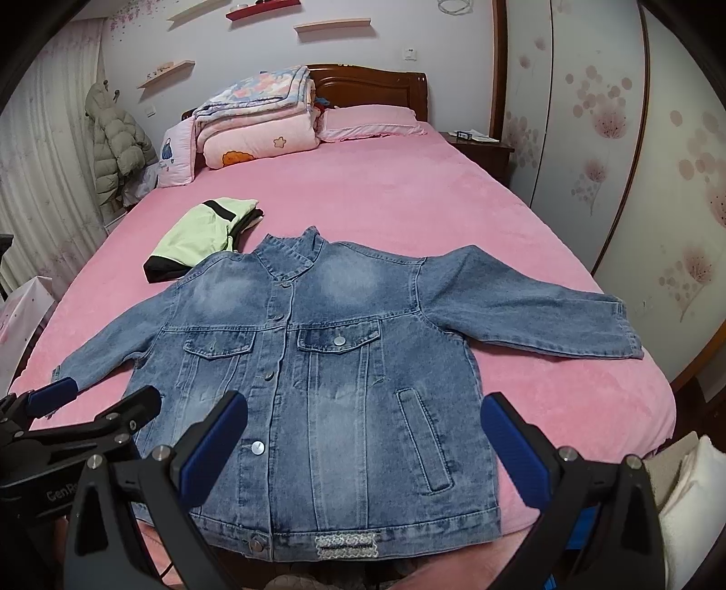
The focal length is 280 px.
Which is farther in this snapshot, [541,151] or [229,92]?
[541,151]

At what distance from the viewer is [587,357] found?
32.8 cm

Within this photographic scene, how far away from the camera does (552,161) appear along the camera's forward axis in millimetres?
1160

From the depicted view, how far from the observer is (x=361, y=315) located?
430 mm

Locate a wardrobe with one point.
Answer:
[635, 159]

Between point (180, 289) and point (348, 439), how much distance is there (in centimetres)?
47.4

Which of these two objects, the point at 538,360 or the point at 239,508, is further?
the point at 538,360

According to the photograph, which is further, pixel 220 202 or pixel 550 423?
pixel 220 202

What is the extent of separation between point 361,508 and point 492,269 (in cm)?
42.0

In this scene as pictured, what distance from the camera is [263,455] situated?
0.891ft

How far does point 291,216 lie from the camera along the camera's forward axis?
0.707 m

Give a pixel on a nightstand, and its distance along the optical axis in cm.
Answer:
(480, 145), 141.9 cm

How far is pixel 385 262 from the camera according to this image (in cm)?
53.2

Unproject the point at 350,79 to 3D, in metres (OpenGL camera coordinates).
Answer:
(-0.093, 1.526, -1.349)

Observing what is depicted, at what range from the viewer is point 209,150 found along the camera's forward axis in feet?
3.685

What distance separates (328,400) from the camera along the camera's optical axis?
1.050 ft

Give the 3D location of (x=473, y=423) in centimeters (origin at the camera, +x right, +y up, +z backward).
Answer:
(12.6, -12.9, -28.7)

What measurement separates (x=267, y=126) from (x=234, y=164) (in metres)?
0.264

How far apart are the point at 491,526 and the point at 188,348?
0.490m
